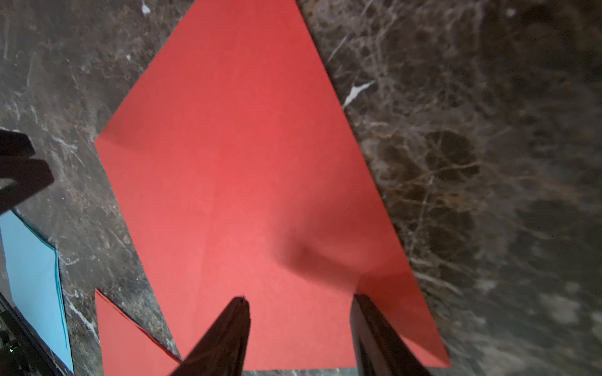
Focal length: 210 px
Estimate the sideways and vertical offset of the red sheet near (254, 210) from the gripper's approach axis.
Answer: It's 2.6 centimeters left and 2.5 centimeters up in the gripper's frame.
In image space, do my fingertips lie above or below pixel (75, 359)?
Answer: In the image, the fingertips are above pixel (75, 359).
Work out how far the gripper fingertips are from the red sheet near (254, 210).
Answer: 5.1 centimeters from the fingertips.
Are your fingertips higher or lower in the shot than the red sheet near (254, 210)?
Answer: The fingertips are lower in the shot.
